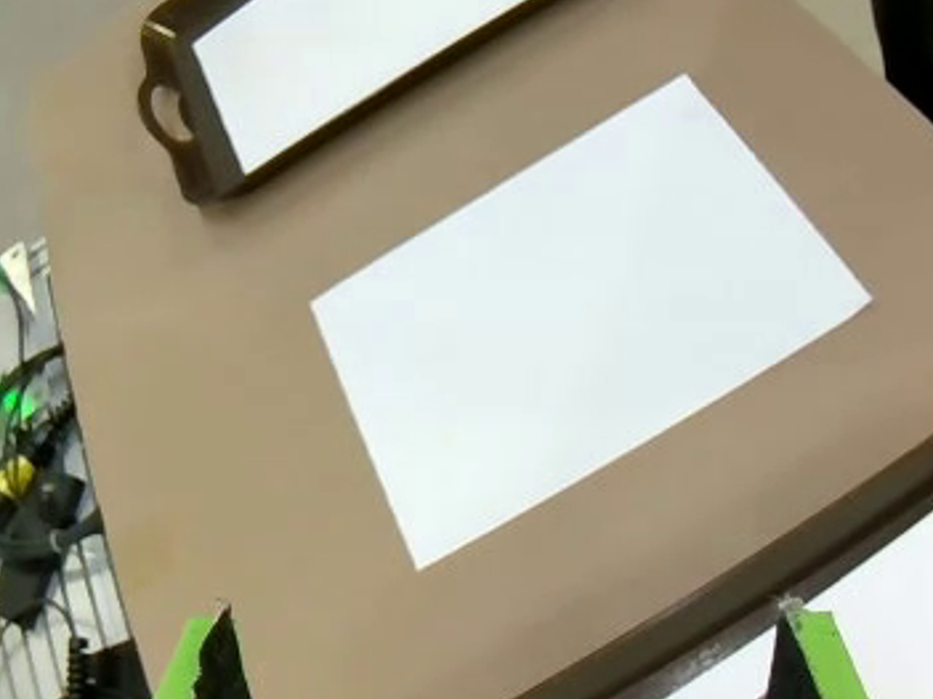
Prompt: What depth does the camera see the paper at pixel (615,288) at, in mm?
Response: 566 mm.

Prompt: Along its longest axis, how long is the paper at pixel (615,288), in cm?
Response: 29 cm.

